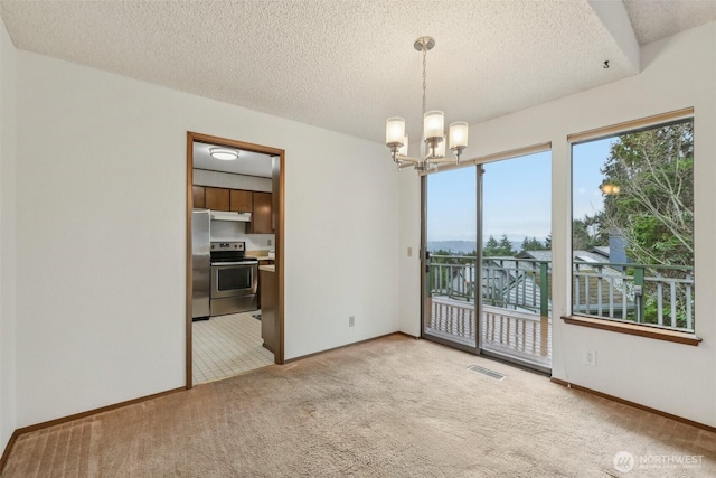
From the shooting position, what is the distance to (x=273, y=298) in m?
3.46

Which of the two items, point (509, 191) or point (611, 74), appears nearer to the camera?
point (611, 74)

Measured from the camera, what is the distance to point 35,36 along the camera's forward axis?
1.97m

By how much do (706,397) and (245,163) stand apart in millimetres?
5754

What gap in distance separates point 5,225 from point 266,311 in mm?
2260

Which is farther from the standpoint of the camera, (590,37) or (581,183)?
(581,183)

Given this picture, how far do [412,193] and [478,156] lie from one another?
99cm

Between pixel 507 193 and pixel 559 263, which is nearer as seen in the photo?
pixel 559 263

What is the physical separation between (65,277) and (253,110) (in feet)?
6.64

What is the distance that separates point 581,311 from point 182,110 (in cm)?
389

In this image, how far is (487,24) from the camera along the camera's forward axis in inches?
73.7

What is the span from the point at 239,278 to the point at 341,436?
400 centimetres

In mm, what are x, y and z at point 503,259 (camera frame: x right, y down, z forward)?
(1854, 256, 4082)

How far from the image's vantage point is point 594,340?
8.63 feet

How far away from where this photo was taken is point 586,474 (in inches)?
67.8

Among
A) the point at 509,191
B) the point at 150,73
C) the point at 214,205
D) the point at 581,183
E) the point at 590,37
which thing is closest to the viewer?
the point at 590,37

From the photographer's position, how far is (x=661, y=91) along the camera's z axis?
7.59 ft

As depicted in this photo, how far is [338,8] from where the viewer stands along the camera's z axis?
5.72ft

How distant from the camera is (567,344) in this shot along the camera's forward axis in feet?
9.14

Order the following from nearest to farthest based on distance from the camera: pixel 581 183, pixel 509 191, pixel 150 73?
pixel 150 73, pixel 581 183, pixel 509 191

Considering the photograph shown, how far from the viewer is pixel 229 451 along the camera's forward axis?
75.7 inches

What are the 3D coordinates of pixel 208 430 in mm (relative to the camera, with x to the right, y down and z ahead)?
(-993, 1271, 2137)

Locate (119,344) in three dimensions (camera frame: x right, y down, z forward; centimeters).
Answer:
(-180, 79, 242)
